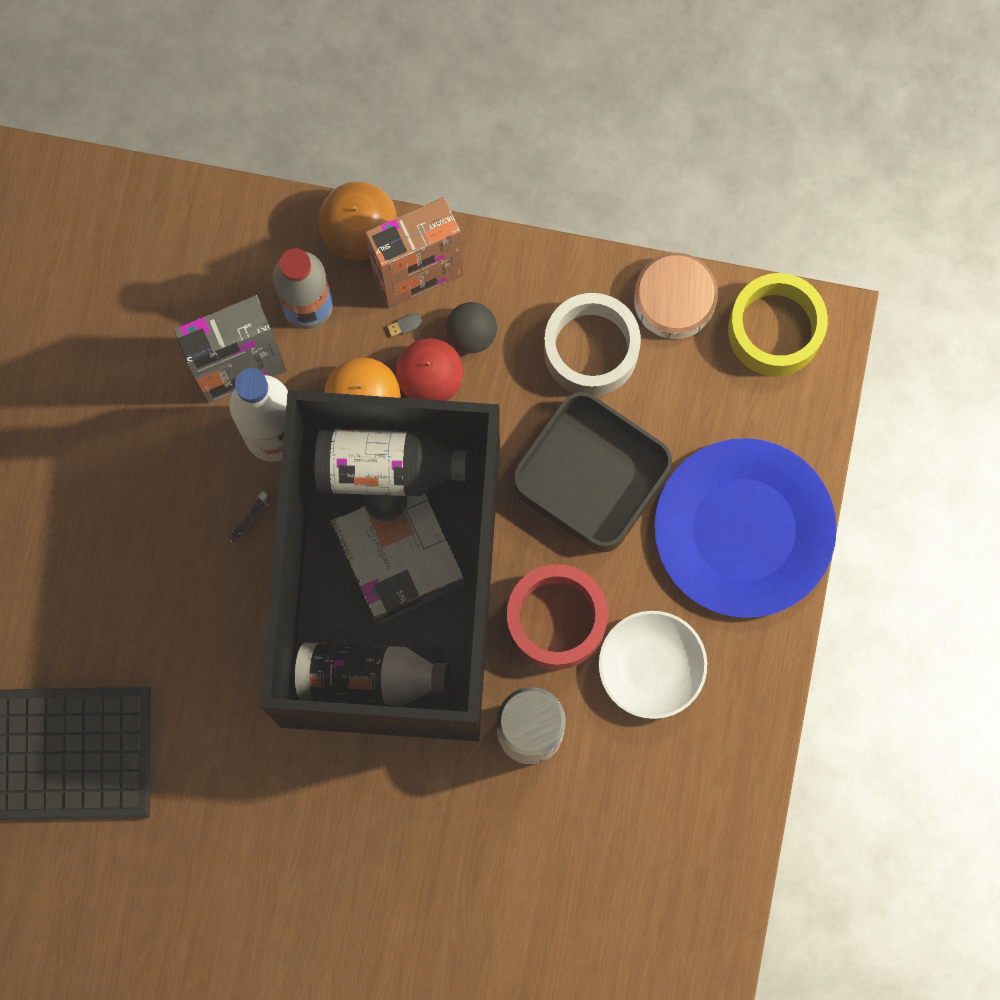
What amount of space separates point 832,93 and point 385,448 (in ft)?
4.038

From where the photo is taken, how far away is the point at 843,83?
3429 mm

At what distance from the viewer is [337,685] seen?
249.8cm

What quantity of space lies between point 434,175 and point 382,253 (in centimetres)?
95.2

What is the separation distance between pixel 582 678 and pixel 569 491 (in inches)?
7.56

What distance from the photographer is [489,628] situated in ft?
8.455

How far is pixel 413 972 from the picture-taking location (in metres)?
2.518

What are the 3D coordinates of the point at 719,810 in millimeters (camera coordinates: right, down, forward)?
(220, 311, 2544)

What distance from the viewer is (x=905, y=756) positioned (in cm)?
327.1

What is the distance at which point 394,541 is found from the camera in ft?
8.302

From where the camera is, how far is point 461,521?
2.593m

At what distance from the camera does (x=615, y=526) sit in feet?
8.504

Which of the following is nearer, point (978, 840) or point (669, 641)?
point (669, 641)

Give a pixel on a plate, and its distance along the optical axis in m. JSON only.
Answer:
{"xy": [745, 527], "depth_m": 2.590}

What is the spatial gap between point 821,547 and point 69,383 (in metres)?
0.790

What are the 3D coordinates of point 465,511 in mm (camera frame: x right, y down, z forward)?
(-35, 12, 2595)

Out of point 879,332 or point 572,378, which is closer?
point 572,378

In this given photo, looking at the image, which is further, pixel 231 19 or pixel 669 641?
pixel 231 19
